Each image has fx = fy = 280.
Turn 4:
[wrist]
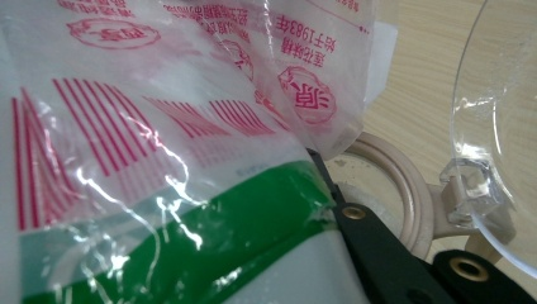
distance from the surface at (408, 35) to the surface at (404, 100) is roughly 10 cm
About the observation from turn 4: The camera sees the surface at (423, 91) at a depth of 25 cm.
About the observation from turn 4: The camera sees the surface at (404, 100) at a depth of 25 cm.
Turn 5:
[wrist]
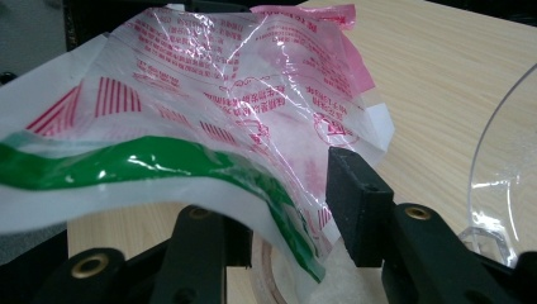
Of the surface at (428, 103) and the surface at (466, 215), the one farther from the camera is the surface at (428, 103).
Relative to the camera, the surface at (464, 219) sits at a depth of 21 cm.
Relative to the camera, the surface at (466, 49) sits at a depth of 35 cm.
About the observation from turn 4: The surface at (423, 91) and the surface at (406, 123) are 4 cm apart.
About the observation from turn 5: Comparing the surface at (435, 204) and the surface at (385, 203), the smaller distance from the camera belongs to the surface at (385, 203).
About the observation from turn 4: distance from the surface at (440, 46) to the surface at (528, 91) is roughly 9 cm
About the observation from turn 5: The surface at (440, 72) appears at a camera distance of 33 cm.
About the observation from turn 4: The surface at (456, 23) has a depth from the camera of 30 cm.
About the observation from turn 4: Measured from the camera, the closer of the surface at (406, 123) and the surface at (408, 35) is the surface at (406, 123).
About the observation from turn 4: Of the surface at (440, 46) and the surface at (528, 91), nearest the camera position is the surface at (528, 91).
